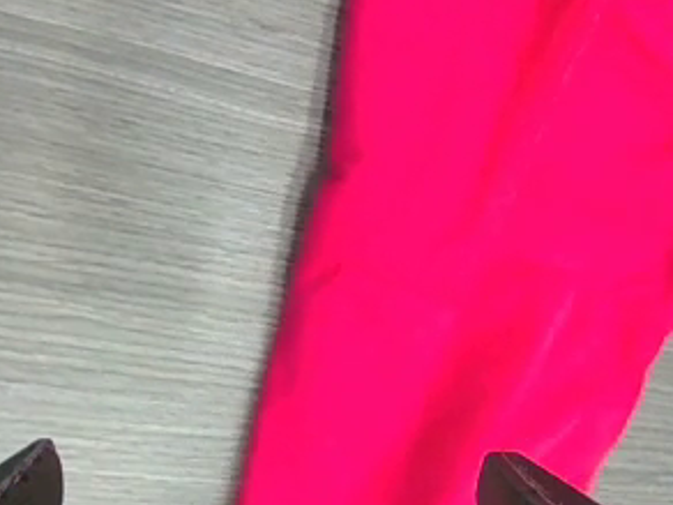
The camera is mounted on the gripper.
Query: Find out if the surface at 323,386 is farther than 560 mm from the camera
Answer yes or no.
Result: no
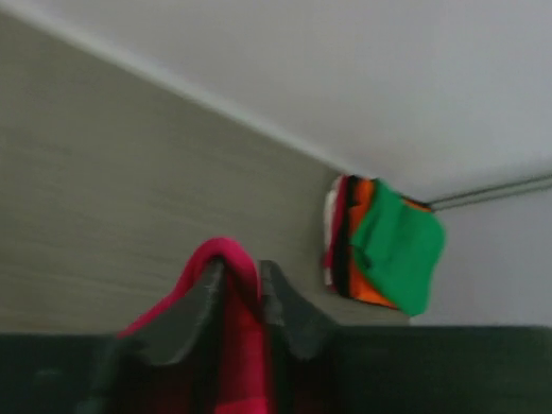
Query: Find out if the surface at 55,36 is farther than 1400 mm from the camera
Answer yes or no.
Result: no
